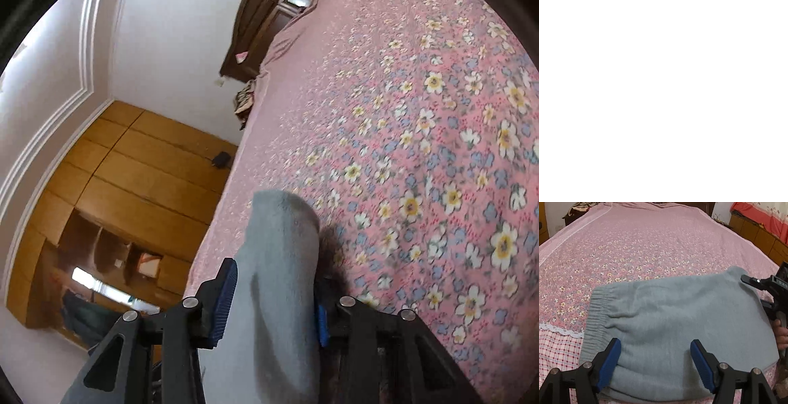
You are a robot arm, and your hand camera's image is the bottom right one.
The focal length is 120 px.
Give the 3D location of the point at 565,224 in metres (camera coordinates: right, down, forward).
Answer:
(-1.823, -1.544, 1.416)

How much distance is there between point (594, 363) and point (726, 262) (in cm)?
53.2

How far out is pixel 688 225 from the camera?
2.566 feet

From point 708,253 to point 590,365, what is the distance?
1.742ft

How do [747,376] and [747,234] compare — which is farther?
[747,234]

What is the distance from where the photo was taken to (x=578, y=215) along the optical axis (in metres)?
1.138

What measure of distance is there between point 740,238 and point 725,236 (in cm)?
28.1

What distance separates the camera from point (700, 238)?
0.585 metres

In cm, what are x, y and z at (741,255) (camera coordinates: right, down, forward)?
(46.3, -28.2, 58.1)

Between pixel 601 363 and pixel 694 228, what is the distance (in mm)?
912

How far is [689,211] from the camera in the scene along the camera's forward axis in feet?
4.391

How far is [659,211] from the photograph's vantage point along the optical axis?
3.603 feet

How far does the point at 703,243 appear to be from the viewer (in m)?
0.539

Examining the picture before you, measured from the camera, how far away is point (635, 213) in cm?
90.9

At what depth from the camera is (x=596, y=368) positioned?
0.068 metres

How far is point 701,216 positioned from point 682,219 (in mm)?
734

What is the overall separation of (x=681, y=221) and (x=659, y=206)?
34.82 inches

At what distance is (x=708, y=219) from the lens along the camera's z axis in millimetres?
1346

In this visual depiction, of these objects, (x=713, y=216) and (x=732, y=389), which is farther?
(x=713, y=216)

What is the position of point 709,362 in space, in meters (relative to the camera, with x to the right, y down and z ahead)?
(0.036, 0.045, 0.083)
